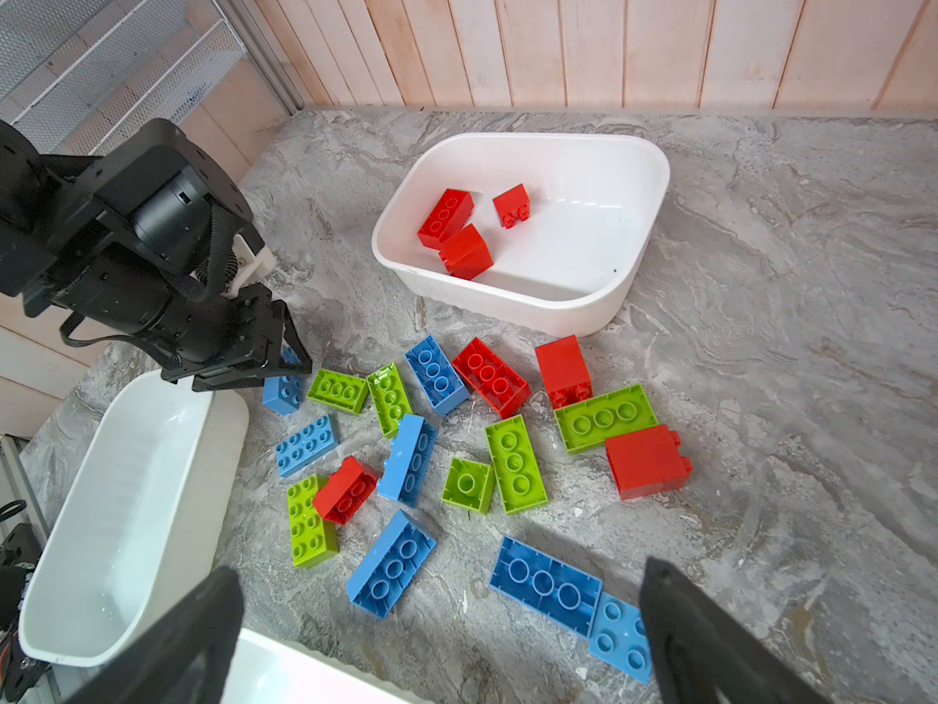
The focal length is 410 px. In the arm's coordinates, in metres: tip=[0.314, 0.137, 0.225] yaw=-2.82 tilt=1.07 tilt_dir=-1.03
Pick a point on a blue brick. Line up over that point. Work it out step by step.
Blue brick: at (541, 581)
Spot straight below the gripper: (551, 610)
Offset right in the image: about -0.004 m
Offset up in the image: about 0.015 m
Image right, in the arm's axes = (cos(yaw), sin(yaw)) = (cos(-2.82), sin(-2.82)) = (-0.949, -0.316)
Image up, in the arm's axes = (-sin(yaw), cos(yaw)) = (0.316, -0.949)
Move = offset right * image right + offset up * image up = -0.004 * (-0.949, -0.316) + 0.015 * (0.316, -0.949) = (0.009, -0.013) m
Target = tip + move = (0.314, 0.137) + (0.009, -0.013) = (0.323, 0.124) m
Distance to move = sqrt(0.009^2 + (-0.013)^2) = 0.016 m
Already lined up (within 0.02 m)? 0.016 < 0.02, so yes
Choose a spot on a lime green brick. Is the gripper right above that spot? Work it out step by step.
Lime green brick: at (311, 533)
Spot straight below the gripper: (551, 610)
Offset right in the image: about -0.186 m
Offset up in the image: about 0.056 m
Image right, in the arm's axes = (cos(yaw), sin(yaw)) = (cos(-2.82), sin(-2.82)) = (-0.949, -0.316)
Image up, in the arm's axes = (-sin(yaw), cos(yaw)) = (0.316, -0.949)
Move = offset right * image right + offset up * image up = -0.186 * (-0.949, -0.316) + 0.056 * (0.316, -0.949) = (0.194, 0.006) m
Target = tip + move = (0.314, 0.137) + (0.194, 0.006) = (0.508, 0.143) m
Distance to move = sqrt(0.194^2 + 0.006^2) = 0.194 m
Lined up (within 0.02 m)? 0.194 >= 0.02, so no
